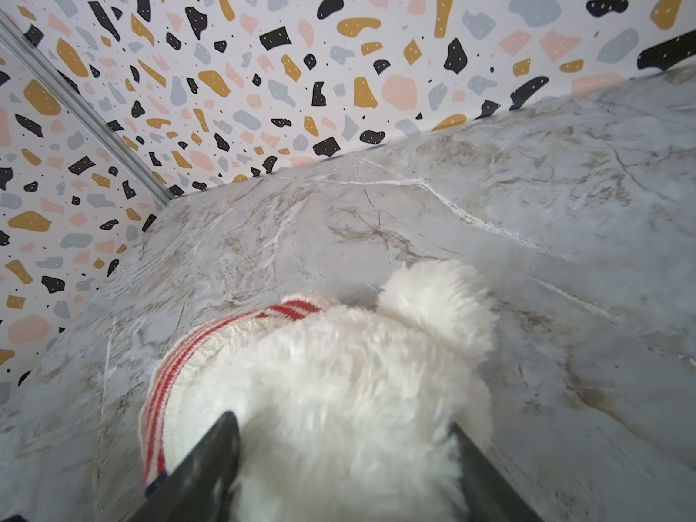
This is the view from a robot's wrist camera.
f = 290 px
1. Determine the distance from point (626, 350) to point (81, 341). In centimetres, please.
About 75.4cm apart.
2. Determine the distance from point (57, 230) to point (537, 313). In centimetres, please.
About 88.8cm apart.
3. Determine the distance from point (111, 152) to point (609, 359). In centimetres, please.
About 97.9cm apart.
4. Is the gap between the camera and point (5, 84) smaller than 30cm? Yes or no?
No.
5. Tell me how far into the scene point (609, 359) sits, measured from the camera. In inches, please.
8.7in from the camera.
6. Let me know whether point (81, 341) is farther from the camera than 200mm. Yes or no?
Yes.
